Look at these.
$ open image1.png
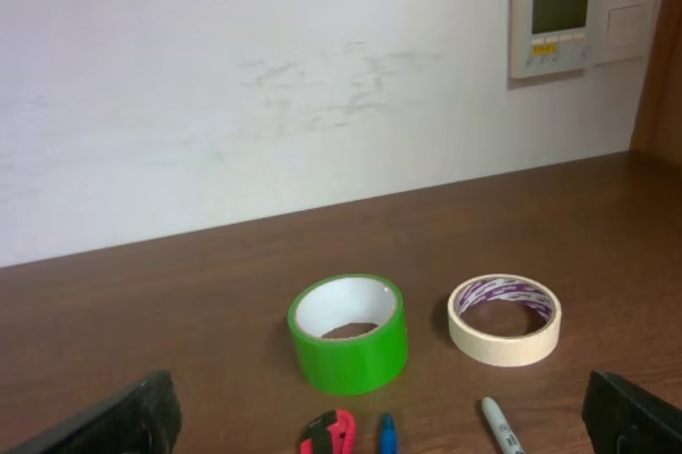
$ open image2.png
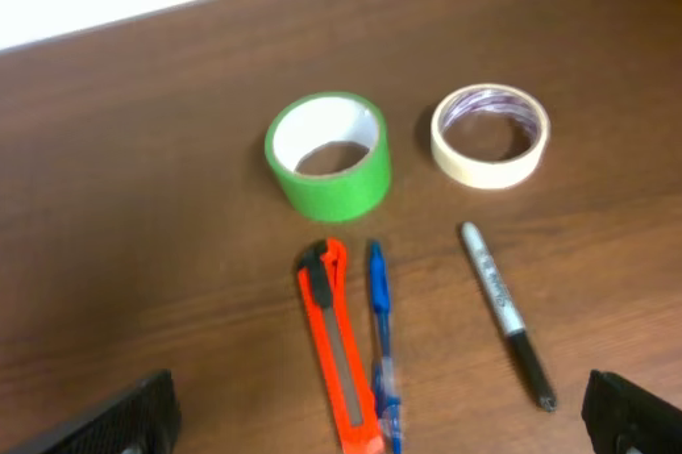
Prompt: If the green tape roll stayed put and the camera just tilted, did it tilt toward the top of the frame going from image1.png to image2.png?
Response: no

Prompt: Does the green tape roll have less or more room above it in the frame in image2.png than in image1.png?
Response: less

